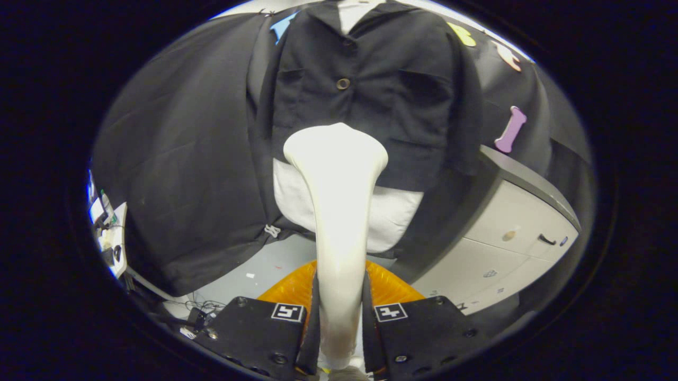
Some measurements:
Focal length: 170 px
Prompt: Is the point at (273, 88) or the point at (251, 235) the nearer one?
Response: point at (273, 88)

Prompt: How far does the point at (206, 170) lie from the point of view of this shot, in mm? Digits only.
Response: 526

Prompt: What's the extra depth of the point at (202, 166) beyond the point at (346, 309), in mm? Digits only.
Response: 424

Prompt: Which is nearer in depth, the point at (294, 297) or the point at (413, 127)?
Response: point at (294, 297)

